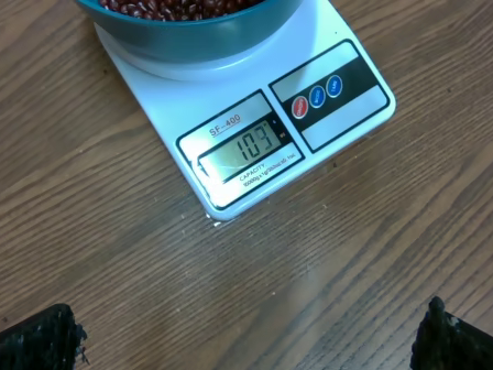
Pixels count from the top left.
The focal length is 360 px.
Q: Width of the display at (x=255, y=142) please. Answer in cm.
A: Around 2.0 cm
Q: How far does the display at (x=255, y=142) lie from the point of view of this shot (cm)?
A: Around 23.5 cm
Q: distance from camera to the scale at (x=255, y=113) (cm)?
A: Around 23.6 cm
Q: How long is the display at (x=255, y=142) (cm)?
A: Around 5.2 cm
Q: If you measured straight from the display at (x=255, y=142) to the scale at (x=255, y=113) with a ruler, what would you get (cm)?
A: Around 1.9 cm
